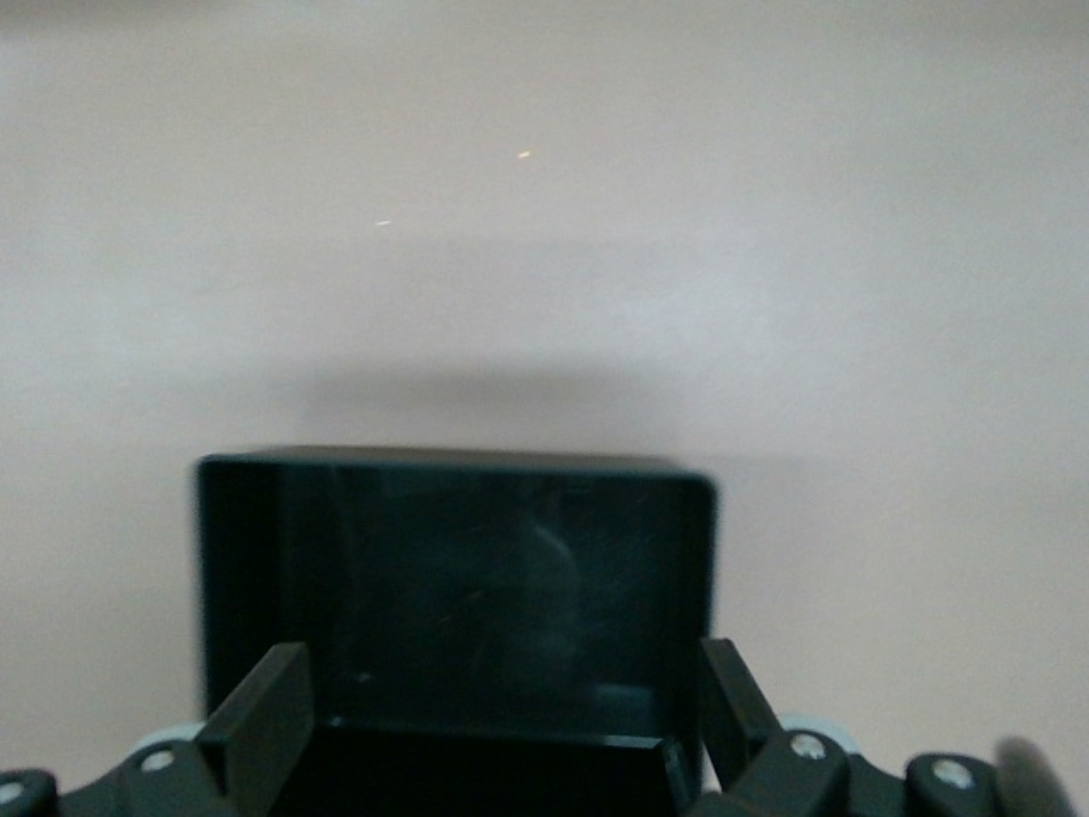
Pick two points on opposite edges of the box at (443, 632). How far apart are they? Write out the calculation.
True span ≈ 33.3 cm
Edge pixels: (203, 632), (705, 632)
Span in pixels = 705 − 203 = 502 px
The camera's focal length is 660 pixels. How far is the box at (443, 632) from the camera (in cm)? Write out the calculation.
Distance = focal length × true span / span in pixels = 660 × 33.3 / 502 = 43.8 cm
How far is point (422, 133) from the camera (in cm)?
47.7
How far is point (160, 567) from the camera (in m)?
0.52
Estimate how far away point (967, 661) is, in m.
0.47
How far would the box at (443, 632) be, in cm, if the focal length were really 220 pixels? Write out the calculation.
Distance = focal length × true span / span in pixels = 220 × 33.3 / 502 = 14.6 cm
